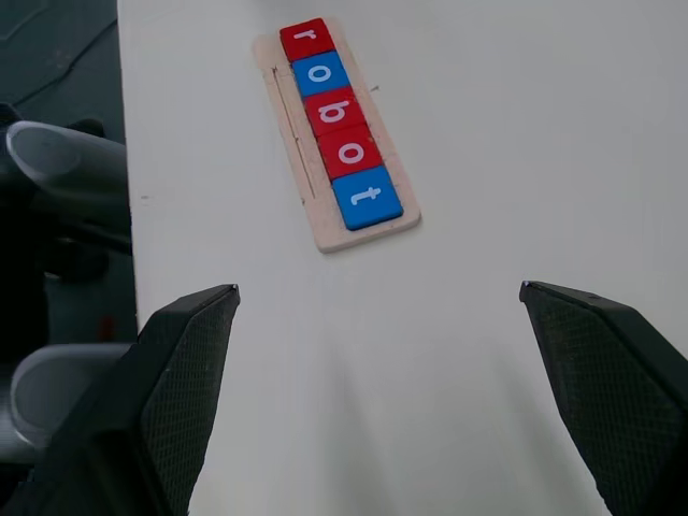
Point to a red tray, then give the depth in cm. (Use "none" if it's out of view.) none
From the camera, how far is the tray? (Unit: cm) Just the number. (Use "none" if it's out of view.) 29.6
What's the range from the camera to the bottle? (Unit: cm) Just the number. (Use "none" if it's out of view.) none
